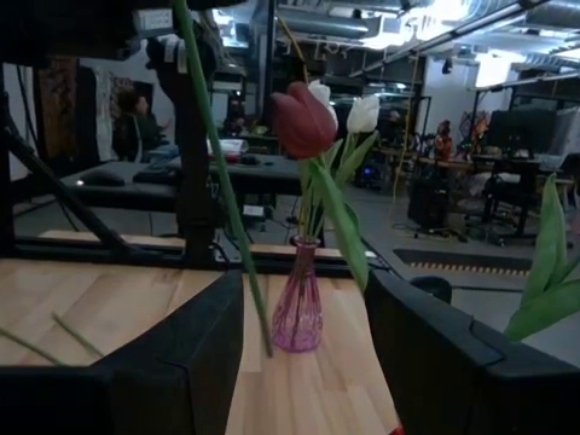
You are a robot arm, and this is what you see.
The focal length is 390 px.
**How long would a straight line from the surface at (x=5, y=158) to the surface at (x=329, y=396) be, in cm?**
64.1cm.

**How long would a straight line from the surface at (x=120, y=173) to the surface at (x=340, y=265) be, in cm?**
82.7cm.

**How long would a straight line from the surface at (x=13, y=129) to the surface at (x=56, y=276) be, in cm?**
26.1cm.

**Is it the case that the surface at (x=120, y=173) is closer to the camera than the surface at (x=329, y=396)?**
No.

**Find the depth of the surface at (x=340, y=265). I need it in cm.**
80.7cm.

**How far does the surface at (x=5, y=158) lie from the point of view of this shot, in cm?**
64.6cm.

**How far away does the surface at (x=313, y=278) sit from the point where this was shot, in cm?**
51.2cm.

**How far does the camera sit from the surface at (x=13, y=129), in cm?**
65.0cm.

